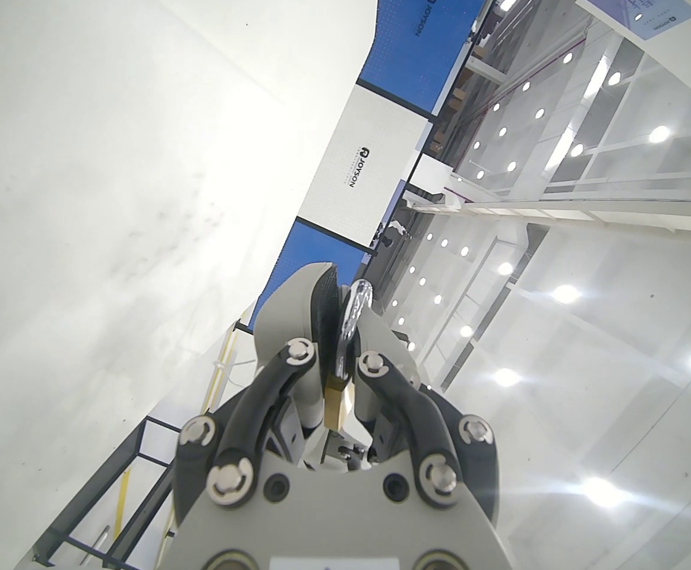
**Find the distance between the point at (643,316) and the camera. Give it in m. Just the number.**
3.263

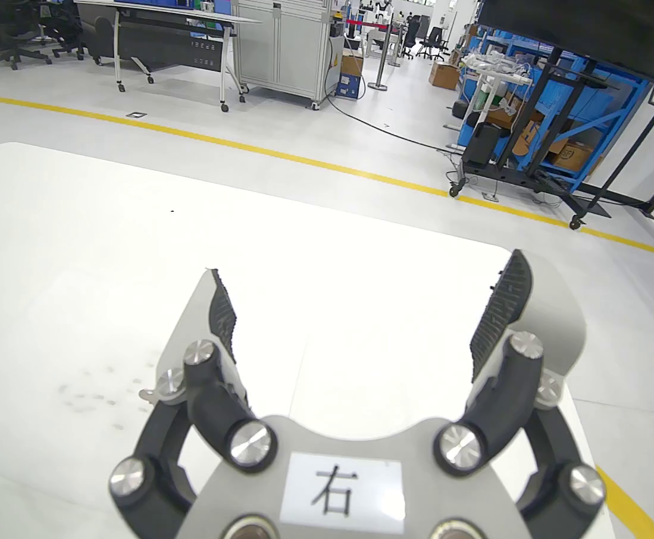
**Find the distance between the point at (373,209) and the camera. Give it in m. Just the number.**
1.873

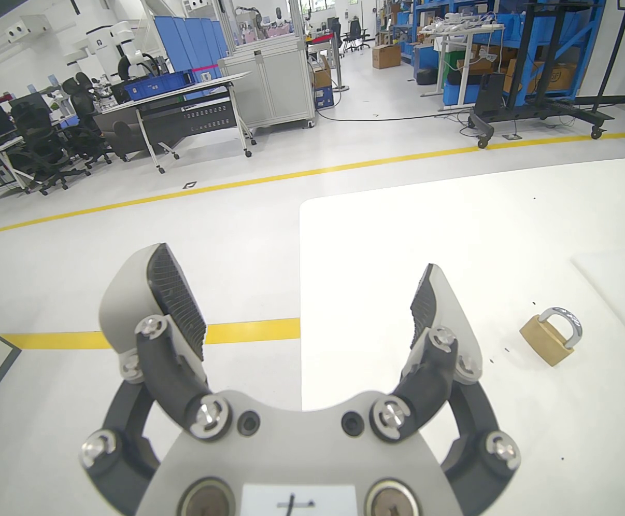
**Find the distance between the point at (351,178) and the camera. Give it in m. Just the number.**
2.054

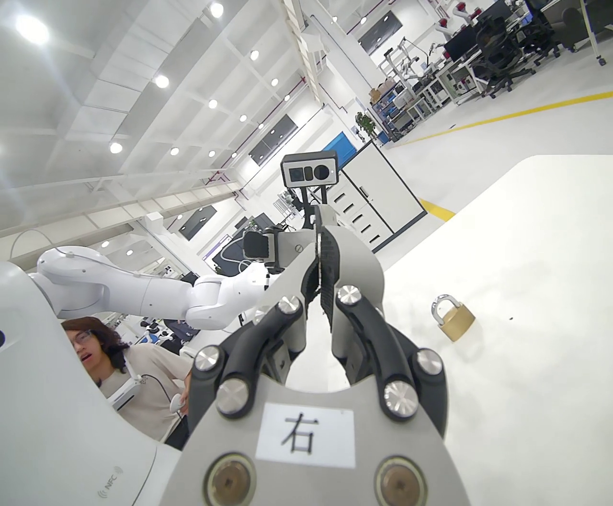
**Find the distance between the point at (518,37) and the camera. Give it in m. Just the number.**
2.974

